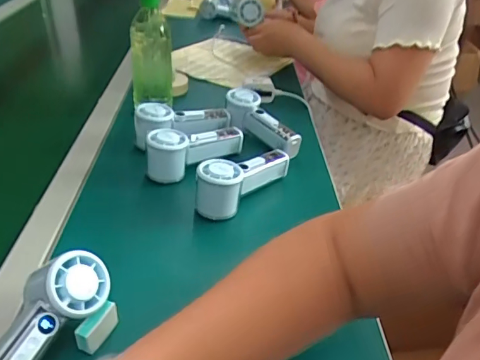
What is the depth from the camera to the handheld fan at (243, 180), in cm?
59.3
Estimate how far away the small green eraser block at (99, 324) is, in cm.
39.8
